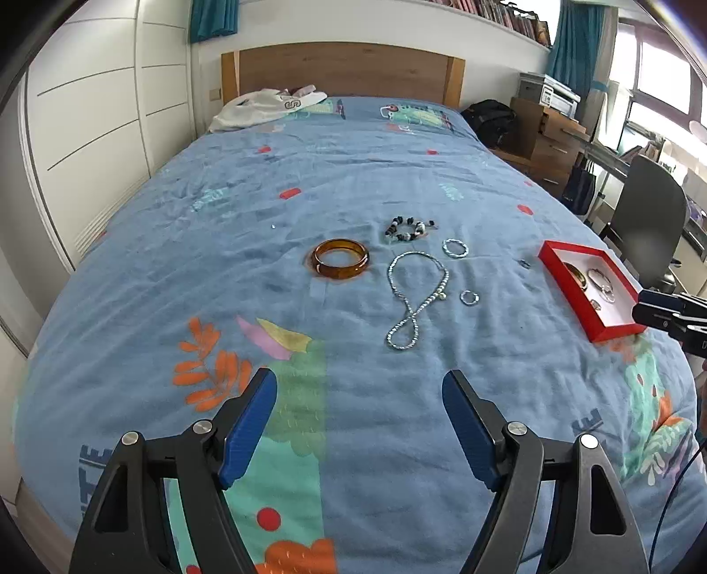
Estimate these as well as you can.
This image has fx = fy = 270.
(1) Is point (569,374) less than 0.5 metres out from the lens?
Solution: Yep.
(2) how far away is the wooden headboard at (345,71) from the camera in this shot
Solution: It's about 1.229 metres away.
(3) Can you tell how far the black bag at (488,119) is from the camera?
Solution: Roughly 1.299 metres.
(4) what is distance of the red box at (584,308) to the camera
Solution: The camera is 0.303 metres from the red box at (584,308).
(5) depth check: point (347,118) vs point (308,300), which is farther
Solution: That's point (347,118).
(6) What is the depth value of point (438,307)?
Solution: 0.314 metres or so.
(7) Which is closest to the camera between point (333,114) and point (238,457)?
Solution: point (238,457)
